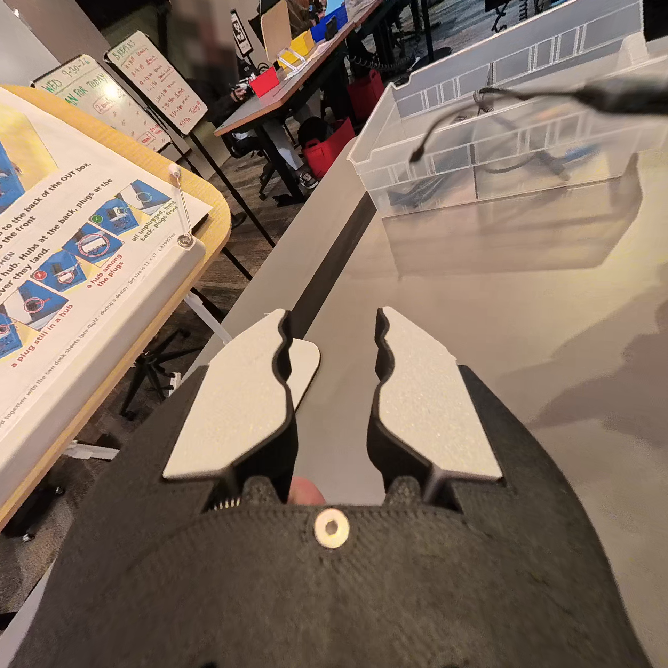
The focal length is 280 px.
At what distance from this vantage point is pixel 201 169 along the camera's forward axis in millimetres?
4662

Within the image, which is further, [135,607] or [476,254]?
[476,254]

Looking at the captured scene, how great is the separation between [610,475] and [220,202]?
0.361m

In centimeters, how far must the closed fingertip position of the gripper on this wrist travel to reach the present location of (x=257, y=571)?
11.0

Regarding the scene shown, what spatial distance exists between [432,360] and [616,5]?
0.517 m

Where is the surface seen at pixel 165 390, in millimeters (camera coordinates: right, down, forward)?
(-1054, 356, 1755)

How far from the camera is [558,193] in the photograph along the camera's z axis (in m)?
0.309

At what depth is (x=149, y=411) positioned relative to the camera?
1760 millimetres

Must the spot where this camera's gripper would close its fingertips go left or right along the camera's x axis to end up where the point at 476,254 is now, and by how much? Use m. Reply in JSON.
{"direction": "right", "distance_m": 0.158}

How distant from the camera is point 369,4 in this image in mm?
2441

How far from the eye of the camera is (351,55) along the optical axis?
110.83 inches

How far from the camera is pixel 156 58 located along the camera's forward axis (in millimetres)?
1161

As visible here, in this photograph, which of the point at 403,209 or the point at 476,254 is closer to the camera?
the point at 476,254

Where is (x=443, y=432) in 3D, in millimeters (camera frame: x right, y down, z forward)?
(27, 25, 70)

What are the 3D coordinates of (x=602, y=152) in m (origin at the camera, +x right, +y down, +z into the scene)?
(0.260, -0.176, 0.272)

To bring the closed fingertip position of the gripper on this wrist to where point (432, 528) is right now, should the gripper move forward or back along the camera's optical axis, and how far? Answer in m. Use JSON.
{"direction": "back", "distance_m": 0.094}

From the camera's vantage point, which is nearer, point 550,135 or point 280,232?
point 550,135

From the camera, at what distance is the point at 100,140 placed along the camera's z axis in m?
0.245

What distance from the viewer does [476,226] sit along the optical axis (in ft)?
1.100

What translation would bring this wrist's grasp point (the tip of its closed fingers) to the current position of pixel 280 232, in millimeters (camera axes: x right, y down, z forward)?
(-451, -837, 2207)

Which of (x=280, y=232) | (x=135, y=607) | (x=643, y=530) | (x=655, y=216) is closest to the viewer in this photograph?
(x=135, y=607)

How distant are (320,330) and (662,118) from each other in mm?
362

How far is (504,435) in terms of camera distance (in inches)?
2.72

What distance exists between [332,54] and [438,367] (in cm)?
303.2

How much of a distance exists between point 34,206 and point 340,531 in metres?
0.306

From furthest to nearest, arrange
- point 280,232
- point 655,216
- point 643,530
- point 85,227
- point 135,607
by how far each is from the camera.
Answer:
point 280,232, point 655,216, point 85,227, point 643,530, point 135,607

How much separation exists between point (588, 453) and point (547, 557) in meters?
0.190
